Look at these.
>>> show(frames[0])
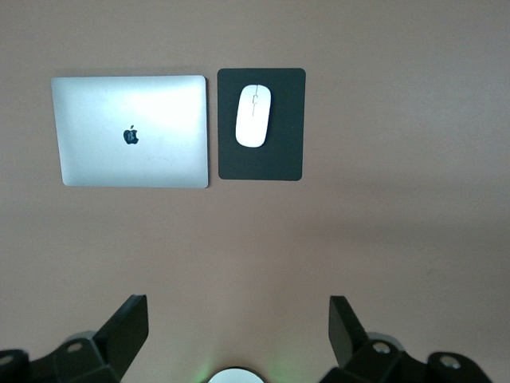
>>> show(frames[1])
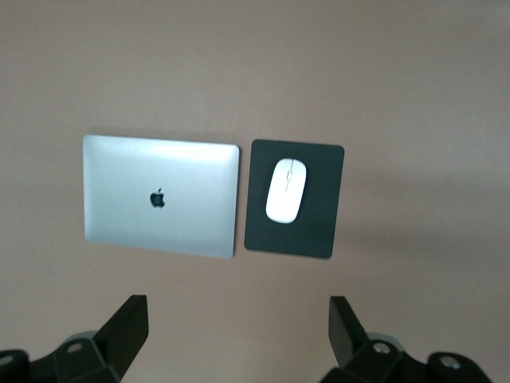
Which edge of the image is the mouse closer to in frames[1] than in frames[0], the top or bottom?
Bottom

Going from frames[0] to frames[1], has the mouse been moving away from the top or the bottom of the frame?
The top

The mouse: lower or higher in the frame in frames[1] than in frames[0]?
Lower

